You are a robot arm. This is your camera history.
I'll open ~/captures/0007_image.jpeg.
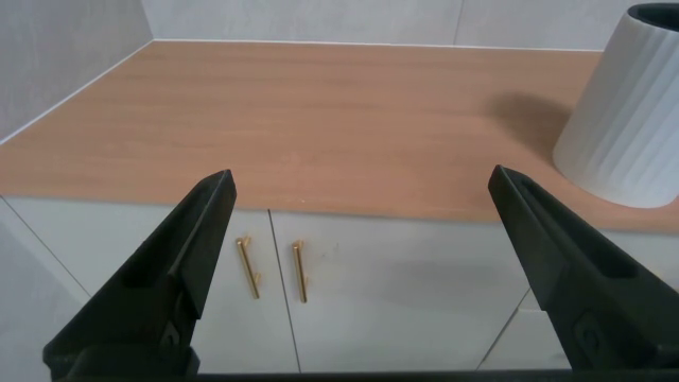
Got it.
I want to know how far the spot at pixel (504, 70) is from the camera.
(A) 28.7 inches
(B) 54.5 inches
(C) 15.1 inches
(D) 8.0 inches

(A)

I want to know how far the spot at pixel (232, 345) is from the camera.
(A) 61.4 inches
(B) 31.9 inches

(B)

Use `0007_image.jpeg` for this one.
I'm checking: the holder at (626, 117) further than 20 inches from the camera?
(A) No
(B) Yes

(A)

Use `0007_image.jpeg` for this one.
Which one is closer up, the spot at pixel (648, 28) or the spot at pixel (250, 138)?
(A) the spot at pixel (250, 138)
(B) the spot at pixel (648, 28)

(B)

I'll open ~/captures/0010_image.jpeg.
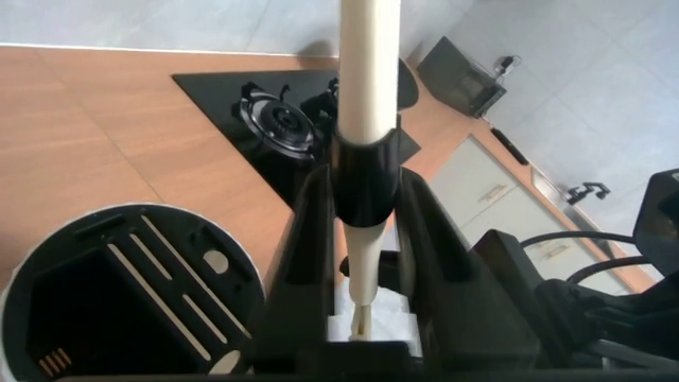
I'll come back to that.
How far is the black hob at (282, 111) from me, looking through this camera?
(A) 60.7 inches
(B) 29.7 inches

(B)

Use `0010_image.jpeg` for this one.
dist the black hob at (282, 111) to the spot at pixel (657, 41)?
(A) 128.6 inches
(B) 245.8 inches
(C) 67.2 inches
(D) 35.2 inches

(C)

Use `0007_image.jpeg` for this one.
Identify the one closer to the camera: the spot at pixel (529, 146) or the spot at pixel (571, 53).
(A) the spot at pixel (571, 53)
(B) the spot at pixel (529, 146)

(B)

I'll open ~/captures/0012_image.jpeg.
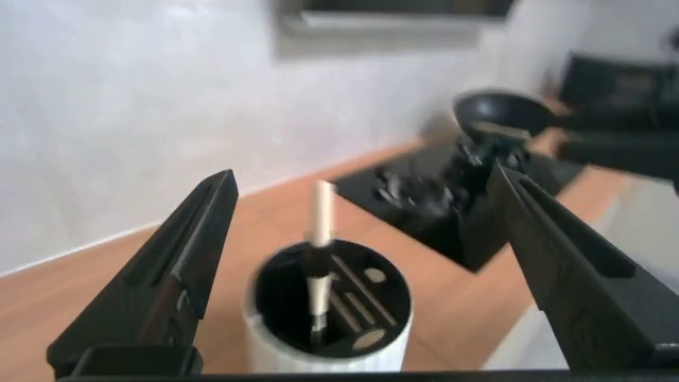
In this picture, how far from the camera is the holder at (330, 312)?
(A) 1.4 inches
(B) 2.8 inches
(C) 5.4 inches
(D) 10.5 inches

(D)

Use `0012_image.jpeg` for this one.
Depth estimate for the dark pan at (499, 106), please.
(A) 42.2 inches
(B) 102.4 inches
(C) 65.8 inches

(A)

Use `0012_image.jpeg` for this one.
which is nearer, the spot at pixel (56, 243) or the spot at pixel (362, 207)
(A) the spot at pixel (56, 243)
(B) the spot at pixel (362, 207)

(A)

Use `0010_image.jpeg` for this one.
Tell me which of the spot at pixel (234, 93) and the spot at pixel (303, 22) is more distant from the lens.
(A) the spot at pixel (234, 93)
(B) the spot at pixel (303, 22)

(B)

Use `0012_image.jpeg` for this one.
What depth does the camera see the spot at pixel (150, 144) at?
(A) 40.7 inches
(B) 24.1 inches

(B)

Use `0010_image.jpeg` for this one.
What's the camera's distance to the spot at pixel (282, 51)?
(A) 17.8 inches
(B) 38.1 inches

(B)

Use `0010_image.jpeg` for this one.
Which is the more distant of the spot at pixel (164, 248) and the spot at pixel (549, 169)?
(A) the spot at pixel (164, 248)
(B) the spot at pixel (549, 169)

(B)

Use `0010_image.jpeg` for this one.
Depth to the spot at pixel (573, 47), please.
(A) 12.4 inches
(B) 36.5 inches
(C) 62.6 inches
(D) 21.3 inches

(C)

